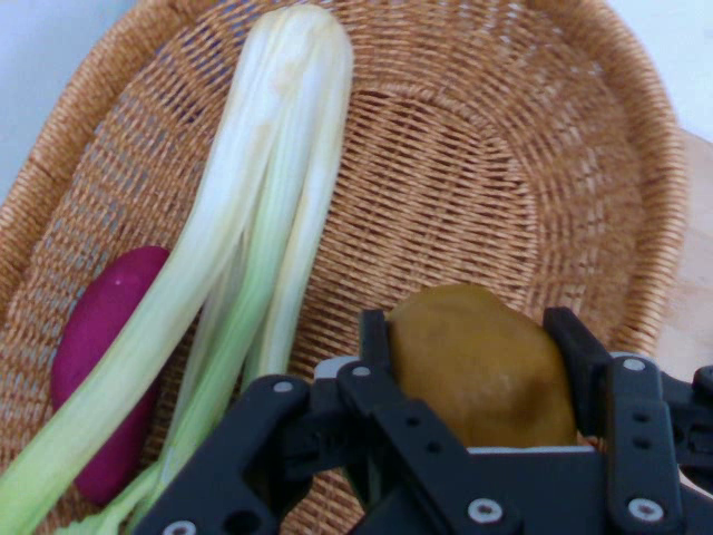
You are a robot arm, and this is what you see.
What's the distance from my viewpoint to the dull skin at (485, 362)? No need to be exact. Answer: approx. 6 in
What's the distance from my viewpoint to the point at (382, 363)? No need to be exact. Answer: approx. 6 in
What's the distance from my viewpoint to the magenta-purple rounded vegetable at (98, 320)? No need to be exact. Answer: approx. 11 in
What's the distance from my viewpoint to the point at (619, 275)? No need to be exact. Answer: approx. 11 in
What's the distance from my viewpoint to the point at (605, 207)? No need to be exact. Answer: approx. 12 in
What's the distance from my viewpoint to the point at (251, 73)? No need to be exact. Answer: approx. 12 in
